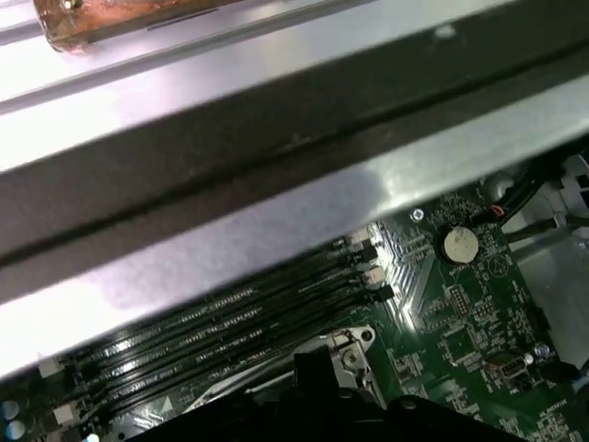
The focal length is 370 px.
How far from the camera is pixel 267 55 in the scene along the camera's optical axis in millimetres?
218

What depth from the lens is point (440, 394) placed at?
189 millimetres

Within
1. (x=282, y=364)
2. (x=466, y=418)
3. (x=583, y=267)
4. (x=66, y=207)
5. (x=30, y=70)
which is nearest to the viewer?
(x=66, y=207)

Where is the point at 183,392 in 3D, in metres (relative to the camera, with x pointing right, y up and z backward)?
(-0.052, -0.080, -0.173)

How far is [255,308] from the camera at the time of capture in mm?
181

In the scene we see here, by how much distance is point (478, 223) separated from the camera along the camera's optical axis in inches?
7.93

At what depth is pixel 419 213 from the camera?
0.652 ft

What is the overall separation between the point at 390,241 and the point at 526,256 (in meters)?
0.095

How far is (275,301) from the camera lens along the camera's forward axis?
182mm

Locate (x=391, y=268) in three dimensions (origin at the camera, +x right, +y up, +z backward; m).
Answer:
(0.052, -0.023, -0.193)

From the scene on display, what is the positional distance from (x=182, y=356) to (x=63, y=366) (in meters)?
0.049

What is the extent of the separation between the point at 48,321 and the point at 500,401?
0.223 metres

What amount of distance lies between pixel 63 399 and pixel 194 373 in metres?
0.054

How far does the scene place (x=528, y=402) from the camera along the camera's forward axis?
0.194 meters

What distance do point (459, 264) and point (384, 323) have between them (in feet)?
0.172

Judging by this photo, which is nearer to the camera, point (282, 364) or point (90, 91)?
point (282, 364)

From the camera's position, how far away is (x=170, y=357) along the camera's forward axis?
173 mm

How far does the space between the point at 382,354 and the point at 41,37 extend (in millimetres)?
256

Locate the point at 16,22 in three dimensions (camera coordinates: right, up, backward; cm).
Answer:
(-15.6, 11.4, -20.4)

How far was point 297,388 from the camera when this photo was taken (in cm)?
11.3

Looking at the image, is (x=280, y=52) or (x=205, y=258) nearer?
(x=205, y=258)

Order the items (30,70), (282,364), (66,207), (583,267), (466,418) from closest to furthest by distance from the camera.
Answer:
(66,207) → (466,418) → (282,364) → (30,70) → (583,267)

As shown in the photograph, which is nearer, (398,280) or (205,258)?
(205,258)
